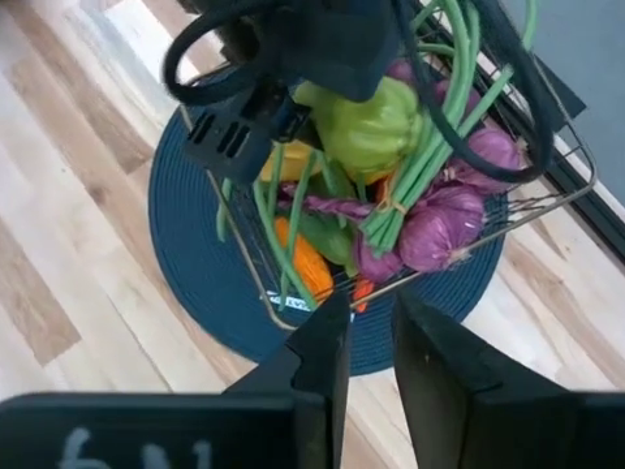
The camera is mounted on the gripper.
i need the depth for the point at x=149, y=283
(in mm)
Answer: ~443 mm
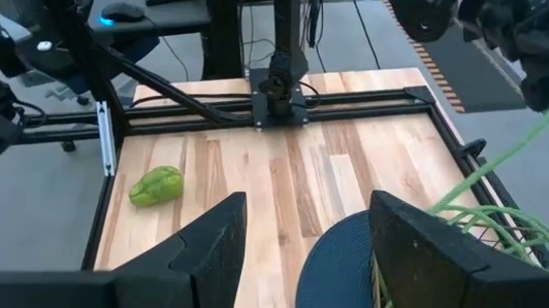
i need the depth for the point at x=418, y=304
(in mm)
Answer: ~77 mm
